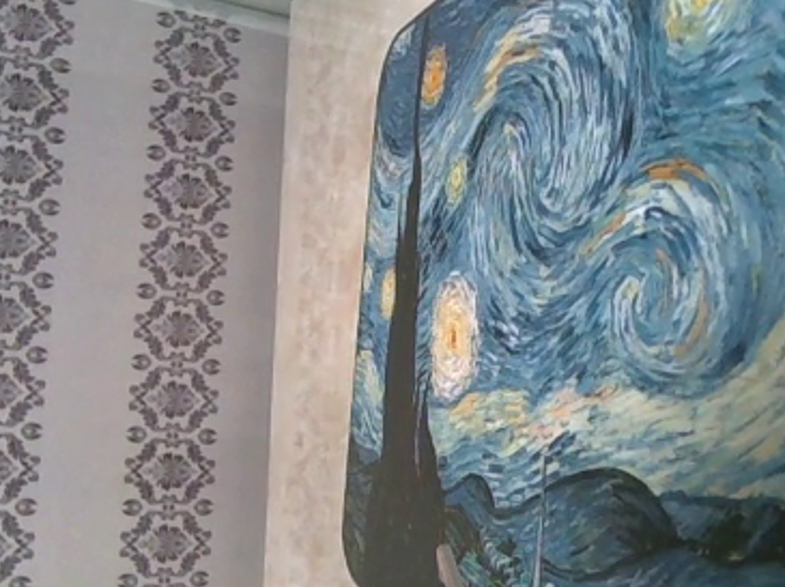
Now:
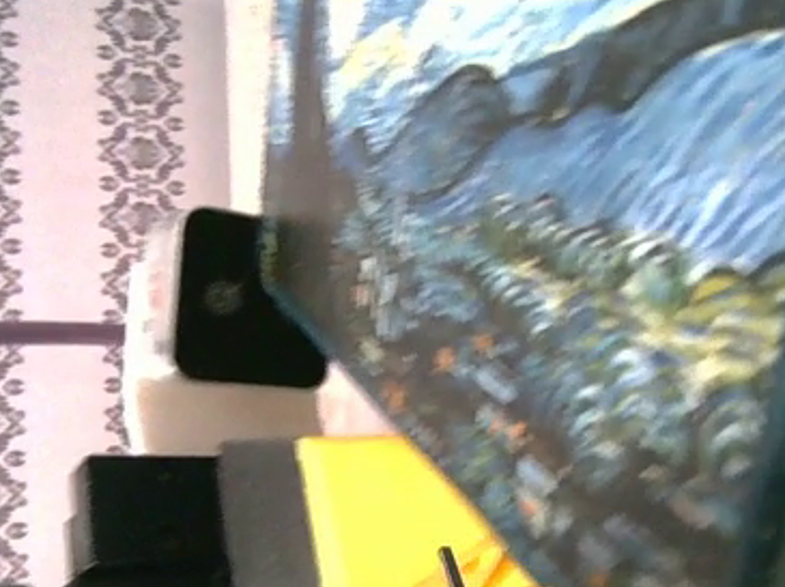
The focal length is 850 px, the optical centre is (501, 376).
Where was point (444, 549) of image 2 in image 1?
out of view
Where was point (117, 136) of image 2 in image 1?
[159, 241]
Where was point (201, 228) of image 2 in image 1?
out of view
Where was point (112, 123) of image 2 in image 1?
[156, 227]
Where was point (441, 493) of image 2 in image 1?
out of view
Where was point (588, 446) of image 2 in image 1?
out of view
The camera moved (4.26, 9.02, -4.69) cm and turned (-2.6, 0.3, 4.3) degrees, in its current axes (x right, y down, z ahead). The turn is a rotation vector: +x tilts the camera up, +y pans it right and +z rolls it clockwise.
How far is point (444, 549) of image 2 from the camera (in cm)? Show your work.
Same point in image 1: out of view, so can't triangulate
Estimated depth ≈ 13.5 cm
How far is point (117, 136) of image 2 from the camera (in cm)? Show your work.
Same point in image 1: (159, 241)
Lens distortion: small
Corrected for the turn = (159, 241) rotated by (2.6, -0.3, -4.3) degrees = (140, 227)
Parallax in y = 227 − 136 = 91 px
Pixels from centre = 227 − 376 = -149 px
Depth = (focal length × move down − pixels from centre × move ahead) ÷ parallax = (850 × 9.02 − (-149) × (-4.69)) ÷ 91 = (7667 − 698.81) ÷ 91 = 6968.19 ÷ 91 = 76.6 cm
